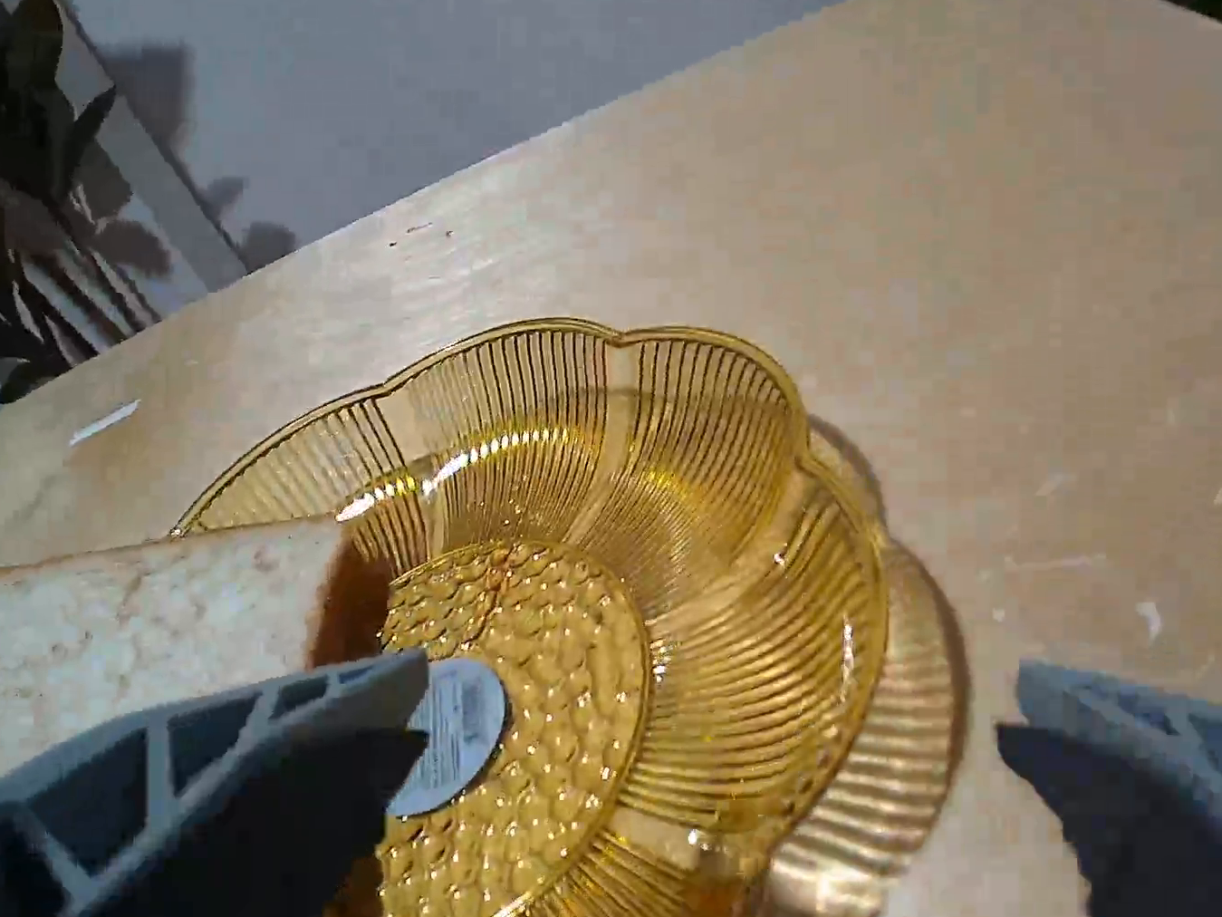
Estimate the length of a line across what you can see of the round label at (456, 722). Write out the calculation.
True size ≈ 3.6 cm
Endpoints: (422, 813), (480, 662)
Size in pixels = √((480 - 422)² + (813 - 662)²) = 162 px
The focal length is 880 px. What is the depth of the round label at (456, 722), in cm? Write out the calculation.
Distance = focal length × true size / size in pixels = 880 × 3.6 / 162 = 19.6 cm
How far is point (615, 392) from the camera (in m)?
0.235
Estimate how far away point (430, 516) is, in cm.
25.0
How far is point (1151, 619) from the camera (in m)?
0.162
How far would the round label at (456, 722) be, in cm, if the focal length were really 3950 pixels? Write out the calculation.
Distance = focal length × true size / size in pixels = 3950 × 3.6 / 162 = 87.8 cm
